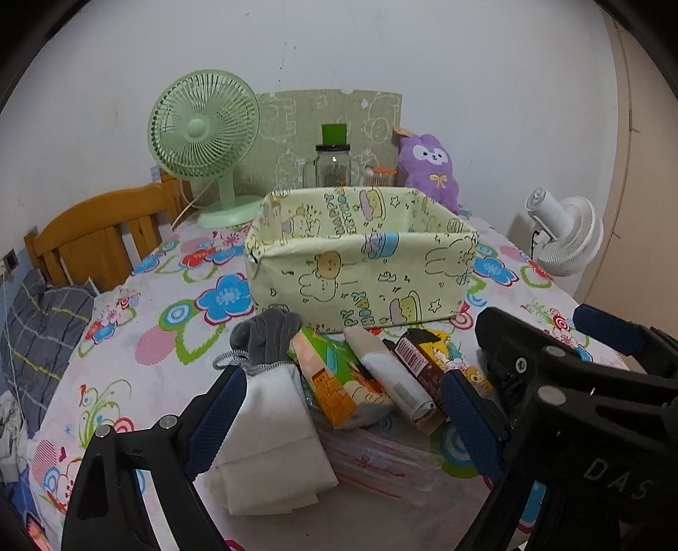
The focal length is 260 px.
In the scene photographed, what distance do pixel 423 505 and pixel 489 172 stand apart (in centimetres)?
82.4

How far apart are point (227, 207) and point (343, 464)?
0.53 meters

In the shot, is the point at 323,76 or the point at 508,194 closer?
the point at 323,76

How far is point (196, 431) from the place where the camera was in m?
0.07

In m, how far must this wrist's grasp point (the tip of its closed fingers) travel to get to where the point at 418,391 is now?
0.06

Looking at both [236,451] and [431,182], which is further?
[431,182]

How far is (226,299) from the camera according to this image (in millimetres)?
286

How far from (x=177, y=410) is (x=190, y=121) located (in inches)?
16.52

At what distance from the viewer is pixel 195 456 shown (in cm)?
6.2

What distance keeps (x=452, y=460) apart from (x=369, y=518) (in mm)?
68

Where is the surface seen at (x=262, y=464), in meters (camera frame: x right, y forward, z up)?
(-0.043, 0.116, -0.091)

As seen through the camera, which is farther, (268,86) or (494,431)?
(268,86)

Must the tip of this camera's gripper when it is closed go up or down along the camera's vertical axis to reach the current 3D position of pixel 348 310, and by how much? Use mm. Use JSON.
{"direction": "up", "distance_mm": 22}

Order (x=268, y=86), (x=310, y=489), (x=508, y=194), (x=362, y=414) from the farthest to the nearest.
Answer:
(x=508, y=194) > (x=268, y=86) > (x=362, y=414) > (x=310, y=489)

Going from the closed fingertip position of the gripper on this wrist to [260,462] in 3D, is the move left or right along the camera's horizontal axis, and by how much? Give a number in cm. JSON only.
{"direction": "left", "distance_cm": 4.4}

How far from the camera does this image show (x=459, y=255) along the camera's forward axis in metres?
0.20

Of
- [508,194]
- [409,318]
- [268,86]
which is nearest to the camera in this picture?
[409,318]

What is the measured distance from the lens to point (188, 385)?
18.8 cm

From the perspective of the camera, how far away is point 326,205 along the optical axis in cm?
30.6

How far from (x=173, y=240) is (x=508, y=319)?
55.1 cm

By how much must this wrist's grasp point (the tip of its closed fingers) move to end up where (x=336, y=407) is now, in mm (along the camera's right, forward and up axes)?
(-3, 7, -28)

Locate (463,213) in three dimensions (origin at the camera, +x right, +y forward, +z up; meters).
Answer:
(0.285, 0.543, 0.193)

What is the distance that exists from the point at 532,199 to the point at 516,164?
0.14 metres

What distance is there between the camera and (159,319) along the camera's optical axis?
25.4cm

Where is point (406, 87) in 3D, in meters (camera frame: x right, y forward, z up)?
(0.161, 0.484, 0.523)

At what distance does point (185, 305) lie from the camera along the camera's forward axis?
0.903 ft

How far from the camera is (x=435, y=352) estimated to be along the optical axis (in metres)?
0.18
